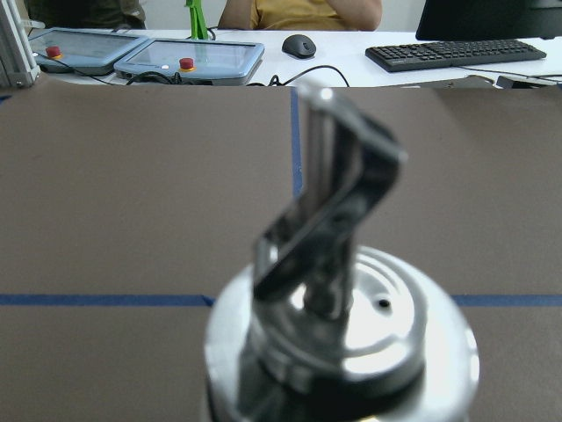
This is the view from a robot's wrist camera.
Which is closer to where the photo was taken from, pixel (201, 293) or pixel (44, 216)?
pixel (201, 293)

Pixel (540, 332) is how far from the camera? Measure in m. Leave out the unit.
0.274

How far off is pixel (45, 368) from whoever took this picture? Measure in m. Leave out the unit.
0.249

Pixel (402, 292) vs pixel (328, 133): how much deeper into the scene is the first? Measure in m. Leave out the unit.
0.047

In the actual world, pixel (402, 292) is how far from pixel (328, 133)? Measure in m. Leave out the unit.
0.081

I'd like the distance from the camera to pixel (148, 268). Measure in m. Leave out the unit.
0.316

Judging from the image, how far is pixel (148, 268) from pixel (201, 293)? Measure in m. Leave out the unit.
0.050

